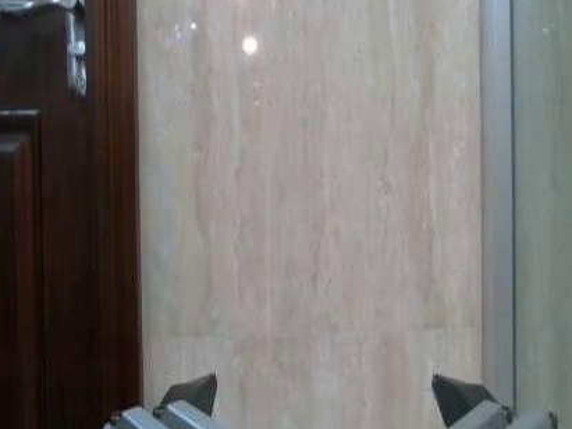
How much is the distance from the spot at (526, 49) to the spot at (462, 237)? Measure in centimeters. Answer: About 22.1 cm, straight-line.
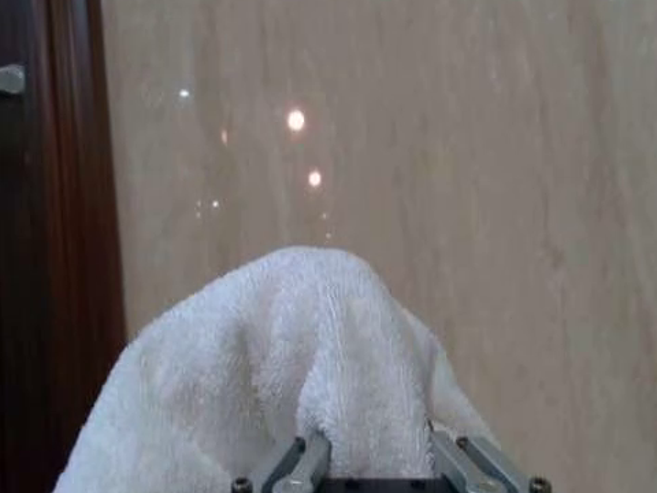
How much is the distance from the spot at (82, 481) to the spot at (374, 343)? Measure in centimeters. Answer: About 11.4 cm, straight-line.
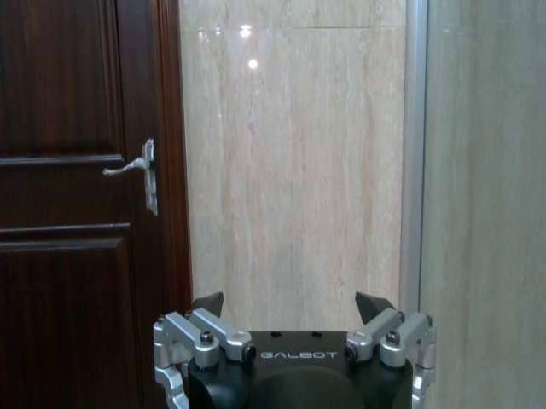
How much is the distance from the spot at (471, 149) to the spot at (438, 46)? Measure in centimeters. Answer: About 18.9 cm, straight-line.
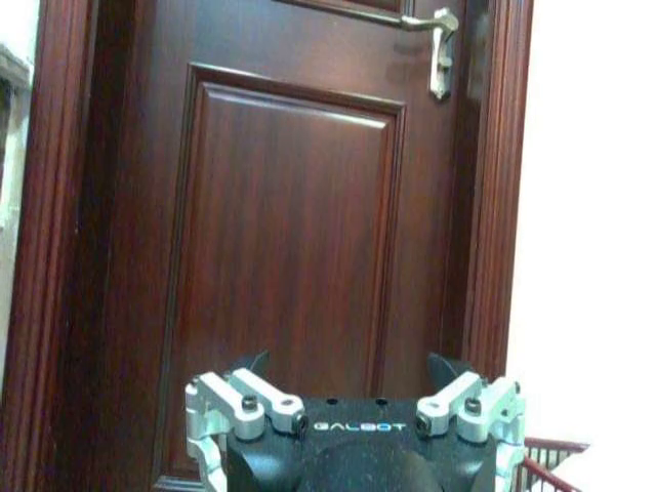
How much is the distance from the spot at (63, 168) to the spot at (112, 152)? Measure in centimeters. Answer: About 9.9 cm, straight-line.
